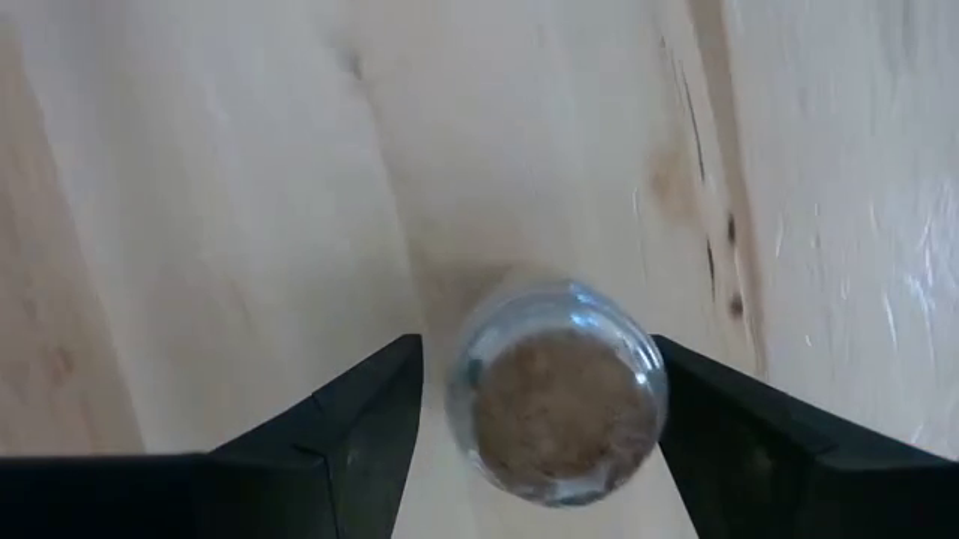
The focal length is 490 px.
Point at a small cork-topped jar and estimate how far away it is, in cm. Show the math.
Position in the image: (558, 390)
Edges: (479, 467), (628, 318)
Apparent size = sqrt((628 - 479)^2 + (467 - 318)^2) = 211 px
True size: about 3.6 cm
Depth = focal length * true size / apparent size = 490 * 3.6 / 211 = 8.4 cm
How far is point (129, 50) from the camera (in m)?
0.129
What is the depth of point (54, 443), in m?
0.138
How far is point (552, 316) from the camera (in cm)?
8.2
